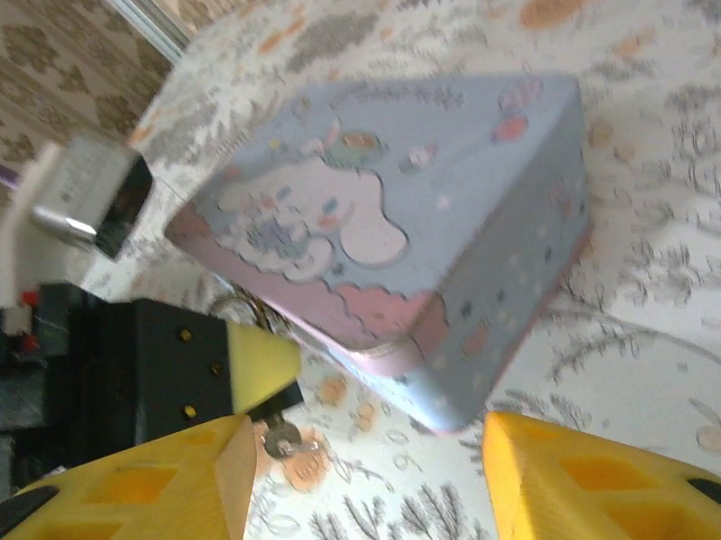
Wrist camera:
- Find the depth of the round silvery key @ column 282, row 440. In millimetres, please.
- 189 mm.
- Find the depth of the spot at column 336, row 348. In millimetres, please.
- 136 mm.
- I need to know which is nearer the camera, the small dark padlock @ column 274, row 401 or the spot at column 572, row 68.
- The small dark padlock @ column 274, row 401.
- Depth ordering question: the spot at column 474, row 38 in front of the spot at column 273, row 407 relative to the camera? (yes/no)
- No.
